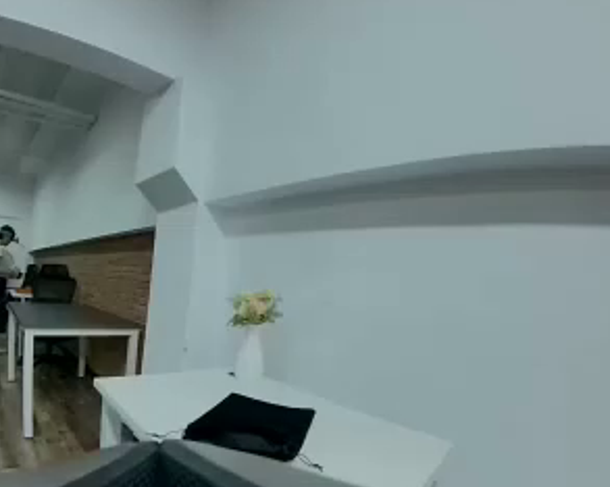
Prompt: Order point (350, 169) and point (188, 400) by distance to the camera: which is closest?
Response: point (188, 400)

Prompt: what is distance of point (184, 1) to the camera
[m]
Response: 1.58

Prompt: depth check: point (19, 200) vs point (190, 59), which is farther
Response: point (19, 200)

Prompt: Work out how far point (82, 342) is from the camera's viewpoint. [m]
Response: 2.35

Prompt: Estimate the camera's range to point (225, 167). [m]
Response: 1.44

